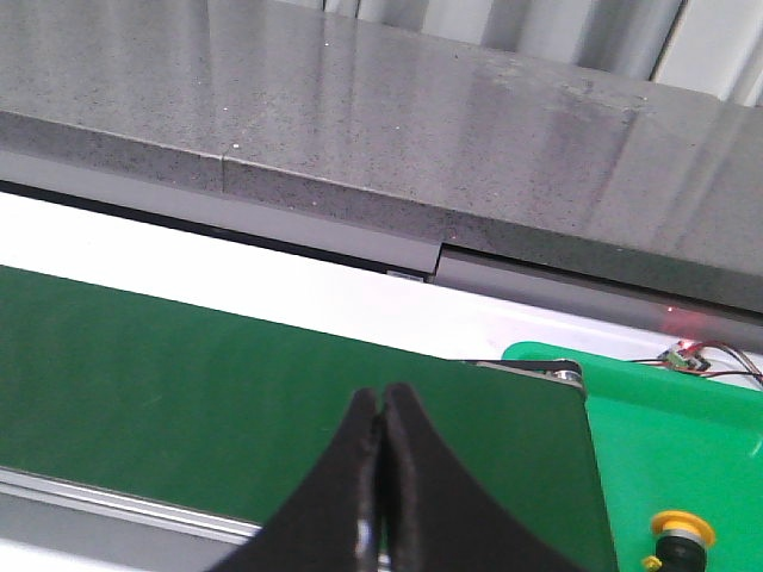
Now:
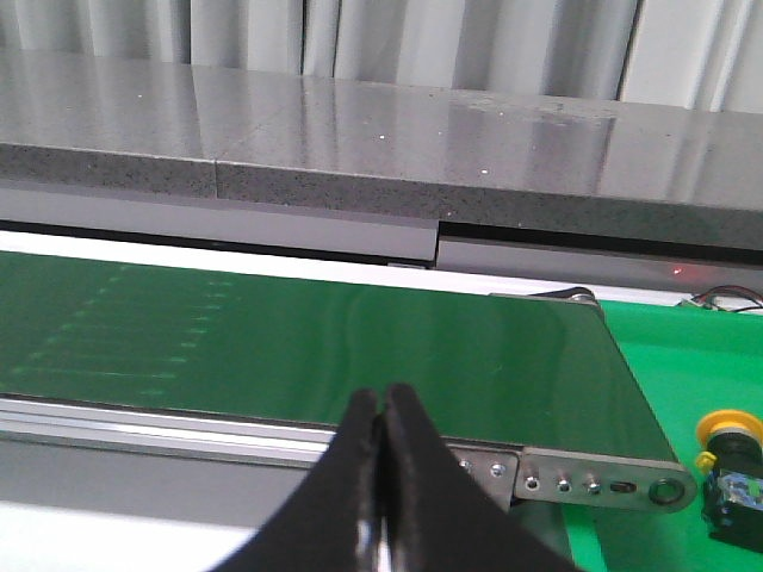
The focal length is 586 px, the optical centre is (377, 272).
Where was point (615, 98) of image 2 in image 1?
[650, 75]
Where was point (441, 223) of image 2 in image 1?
[444, 244]
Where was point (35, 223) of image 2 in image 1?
[36, 191]
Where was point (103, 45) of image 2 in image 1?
out of view
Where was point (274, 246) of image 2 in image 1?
[275, 239]
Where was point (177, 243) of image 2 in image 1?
[177, 226]
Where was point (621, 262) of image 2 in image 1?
[617, 300]
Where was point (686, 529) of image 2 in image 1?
out of view
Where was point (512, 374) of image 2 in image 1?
[485, 477]
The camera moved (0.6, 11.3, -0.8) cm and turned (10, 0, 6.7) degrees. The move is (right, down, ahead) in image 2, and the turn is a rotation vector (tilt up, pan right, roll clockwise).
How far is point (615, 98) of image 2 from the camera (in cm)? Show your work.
In image 1: (650, 75)
Lens distortion: small
Corrected for the turn = (650, 75) rotated by (-10, 0, -6.7) degrees = (620, 155)
Disparity in y = 155 - 98 = 57 px
Pixels from centre = 155 - 272 = -117 px
Depth = (focal length · move down - pixels from centre · move ahead) / disparity = (586 · 11.3 - (-117) · (-0.8)) / 57 = (6621.8 - 93.6) / 57 = 6528.2 / 57 = 114.5 cm
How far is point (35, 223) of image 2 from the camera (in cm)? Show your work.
In image 1: (36, 191)
Lens distortion: small
Corrected for the turn = (36, 191) rotated by (-10, 0, -6.7) degrees = (36, 334)
Disparity in y = 334 - 223 = 111 px
Pixels from centre = 334 - 272 = 62 px
Depth = (focal length · move down - pixels from centre · move ahead) / disparity = (586 · 11.3 - 62 · (-0.8)) / 111 = (6621.8 - (-49.6)) / 111 = 6671.4 / 111 = 60.1 cm
